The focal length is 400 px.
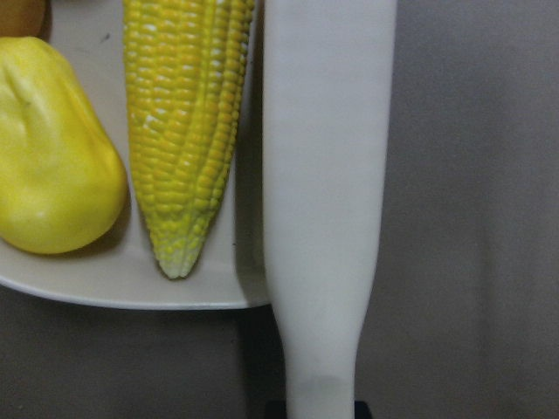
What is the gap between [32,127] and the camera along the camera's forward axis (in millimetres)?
154

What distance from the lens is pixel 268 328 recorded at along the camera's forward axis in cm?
21.7

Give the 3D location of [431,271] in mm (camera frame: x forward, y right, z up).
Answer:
(203, 75, -32)

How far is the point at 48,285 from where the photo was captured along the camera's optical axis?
0.535 ft

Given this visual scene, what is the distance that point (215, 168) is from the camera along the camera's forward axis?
0.171 m

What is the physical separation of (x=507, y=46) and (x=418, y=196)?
7.9cm

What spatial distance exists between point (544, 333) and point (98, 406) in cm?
24.5

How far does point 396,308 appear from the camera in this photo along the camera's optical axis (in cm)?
20.7

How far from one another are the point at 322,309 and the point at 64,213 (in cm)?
10.9

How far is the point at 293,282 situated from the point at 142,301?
0.078 m

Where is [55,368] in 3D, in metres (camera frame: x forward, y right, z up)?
(0.236, -0.132, -0.094)

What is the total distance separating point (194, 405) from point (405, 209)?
0.520ft

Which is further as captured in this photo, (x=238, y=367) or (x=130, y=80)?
(x=238, y=367)

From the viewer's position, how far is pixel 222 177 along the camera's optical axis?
17.6 cm

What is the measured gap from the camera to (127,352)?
22.9 centimetres

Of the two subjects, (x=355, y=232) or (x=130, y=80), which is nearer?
(x=355, y=232)

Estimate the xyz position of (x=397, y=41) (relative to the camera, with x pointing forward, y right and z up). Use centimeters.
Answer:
(19.3, 5.6, 8.0)

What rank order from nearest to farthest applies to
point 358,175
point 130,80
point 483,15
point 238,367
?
point 358,175
point 130,80
point 483,15
point 238,367

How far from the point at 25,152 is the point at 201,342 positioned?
12.9 centimetres

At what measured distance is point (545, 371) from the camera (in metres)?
0.200

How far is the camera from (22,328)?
0.237 metres

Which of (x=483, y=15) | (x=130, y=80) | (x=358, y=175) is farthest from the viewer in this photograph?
(x=483, y=15)

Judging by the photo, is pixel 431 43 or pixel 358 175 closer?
pixel 358 175
